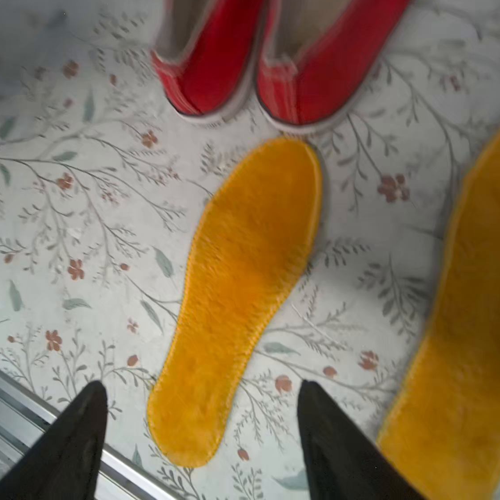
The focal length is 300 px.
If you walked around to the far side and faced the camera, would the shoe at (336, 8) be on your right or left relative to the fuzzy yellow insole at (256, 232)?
left
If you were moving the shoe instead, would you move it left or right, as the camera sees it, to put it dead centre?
left
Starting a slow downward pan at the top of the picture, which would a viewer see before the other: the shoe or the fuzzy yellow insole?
the shoe
